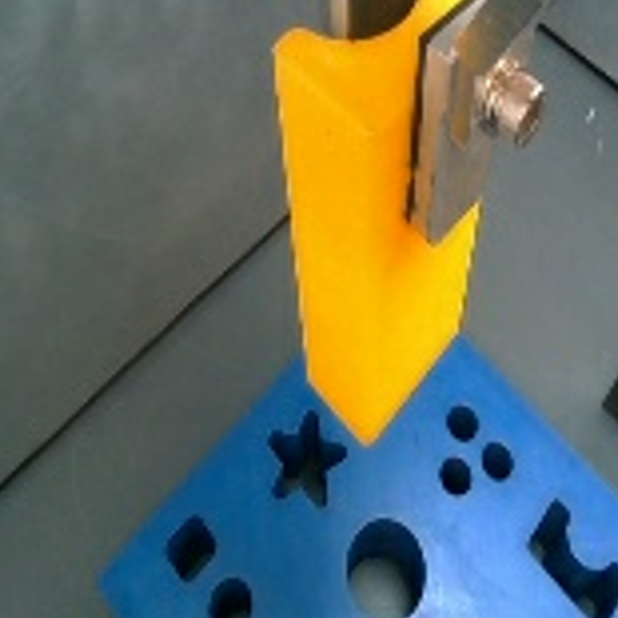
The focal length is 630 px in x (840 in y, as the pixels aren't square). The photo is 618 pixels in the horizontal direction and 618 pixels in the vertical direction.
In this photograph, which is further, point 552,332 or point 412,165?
point 552,332

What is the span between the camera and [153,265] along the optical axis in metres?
0.441

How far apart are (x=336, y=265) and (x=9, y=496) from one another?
33.6cm

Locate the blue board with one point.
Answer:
[408,596]

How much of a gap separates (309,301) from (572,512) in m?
0.242

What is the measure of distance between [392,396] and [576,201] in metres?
0.385

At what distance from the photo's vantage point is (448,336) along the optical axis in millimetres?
205

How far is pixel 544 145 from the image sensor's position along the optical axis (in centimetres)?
53.4

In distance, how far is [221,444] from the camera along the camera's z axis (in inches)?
14.45

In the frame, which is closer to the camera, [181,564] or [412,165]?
[412,165]

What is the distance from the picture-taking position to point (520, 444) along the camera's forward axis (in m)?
0.362

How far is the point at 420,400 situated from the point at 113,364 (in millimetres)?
208

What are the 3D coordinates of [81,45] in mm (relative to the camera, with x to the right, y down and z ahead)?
(-141, -124, 401)

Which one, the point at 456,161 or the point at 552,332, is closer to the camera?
the point at 456,161

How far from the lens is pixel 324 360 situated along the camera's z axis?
18.9 centimetres

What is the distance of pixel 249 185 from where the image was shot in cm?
47.4

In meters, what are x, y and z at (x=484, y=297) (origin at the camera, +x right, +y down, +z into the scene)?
(0.134, -0.007, 0.467)

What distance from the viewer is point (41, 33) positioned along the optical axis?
1.273 feet
